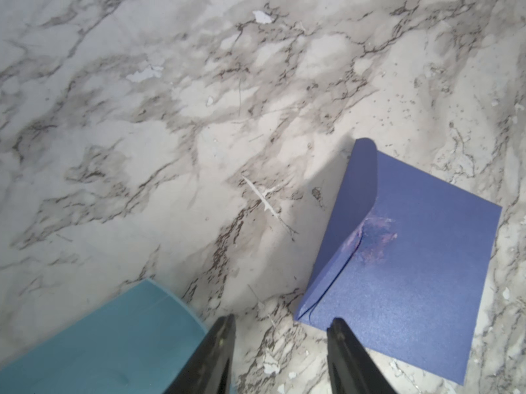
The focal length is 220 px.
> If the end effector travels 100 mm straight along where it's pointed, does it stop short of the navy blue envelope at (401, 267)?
No.
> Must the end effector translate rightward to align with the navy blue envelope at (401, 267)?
Yes.
